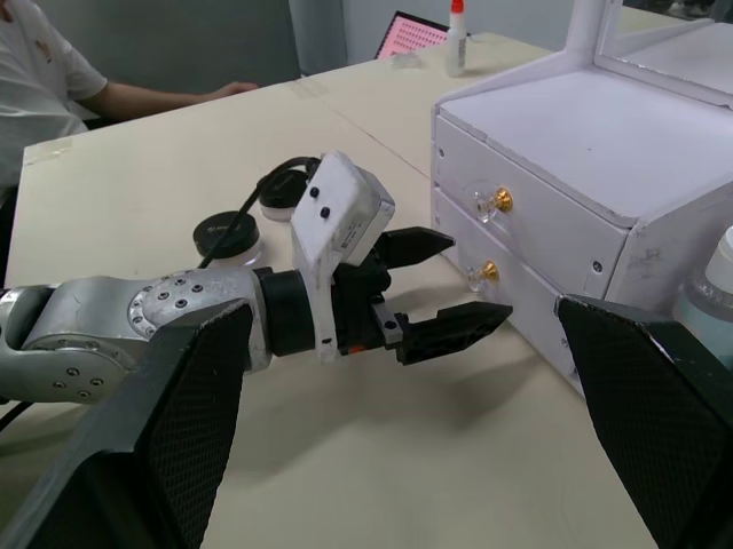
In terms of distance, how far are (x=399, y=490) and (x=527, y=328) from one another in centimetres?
11.8

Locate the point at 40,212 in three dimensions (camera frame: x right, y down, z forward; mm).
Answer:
(-339, -58, 466)

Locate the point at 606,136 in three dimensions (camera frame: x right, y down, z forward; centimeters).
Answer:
(12.6, -6.9, 23.7)

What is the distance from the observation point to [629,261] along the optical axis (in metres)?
0.187

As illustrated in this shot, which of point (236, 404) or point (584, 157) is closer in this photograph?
point (236, 404)

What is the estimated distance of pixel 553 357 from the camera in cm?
25.7

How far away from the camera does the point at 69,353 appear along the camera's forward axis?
0.208 m

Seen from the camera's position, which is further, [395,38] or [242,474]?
[395,38]

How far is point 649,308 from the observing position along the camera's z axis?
0.718 ft

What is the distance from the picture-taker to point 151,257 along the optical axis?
0.387m

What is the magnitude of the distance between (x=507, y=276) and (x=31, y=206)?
0.492 metres

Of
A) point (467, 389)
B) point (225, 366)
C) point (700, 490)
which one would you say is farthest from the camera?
point (467, 389)

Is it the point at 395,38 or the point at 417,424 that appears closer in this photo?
the point at 417,424

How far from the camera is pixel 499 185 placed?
252 mm

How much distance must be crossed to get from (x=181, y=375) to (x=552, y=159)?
0.685 ft

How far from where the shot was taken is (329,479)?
9.11 inches

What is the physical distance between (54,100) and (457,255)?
2.785 ft

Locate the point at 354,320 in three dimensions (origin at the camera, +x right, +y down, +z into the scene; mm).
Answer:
(-7, 27, 236)

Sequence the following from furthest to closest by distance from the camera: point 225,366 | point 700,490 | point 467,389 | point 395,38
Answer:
point 395,38
point 467,389
point 225,366
point 700,490

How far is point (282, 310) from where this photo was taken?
0.765 ft

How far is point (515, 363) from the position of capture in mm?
277

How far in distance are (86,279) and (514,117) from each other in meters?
0.253

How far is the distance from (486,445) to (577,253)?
11.0cm
